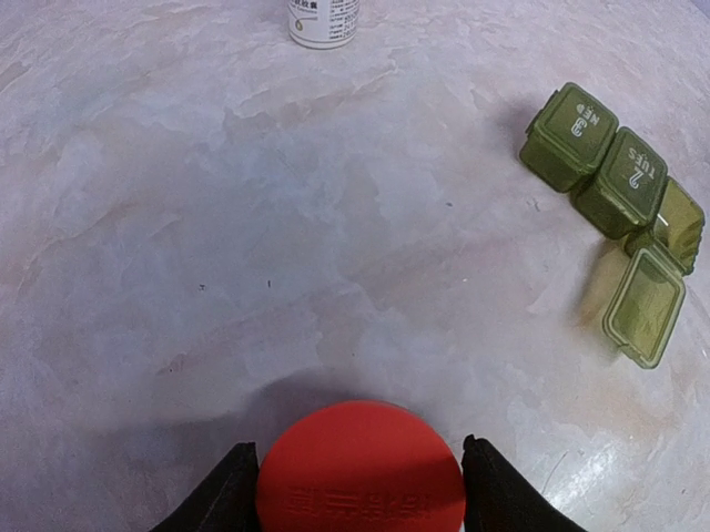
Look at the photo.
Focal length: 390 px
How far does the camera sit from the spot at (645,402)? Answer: 4.5 in
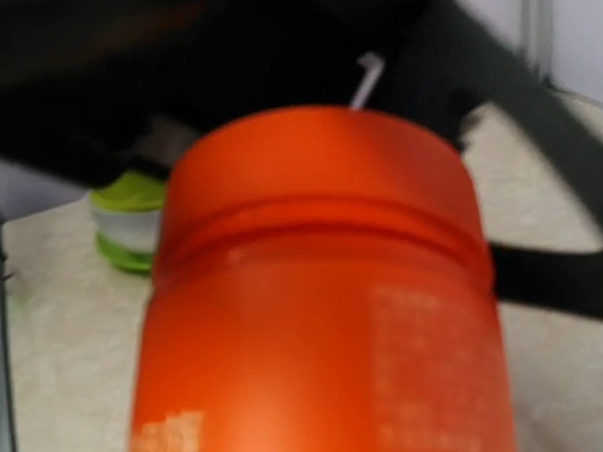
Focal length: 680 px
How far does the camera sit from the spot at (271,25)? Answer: 5.3 in
